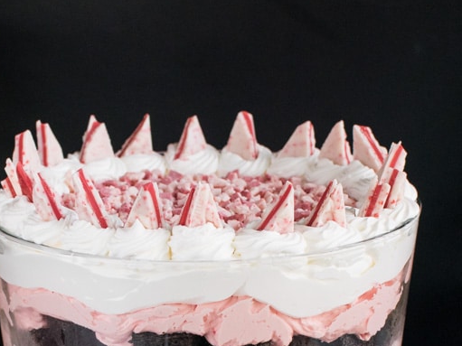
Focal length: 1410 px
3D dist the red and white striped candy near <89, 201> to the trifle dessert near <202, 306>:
3.4 inches.
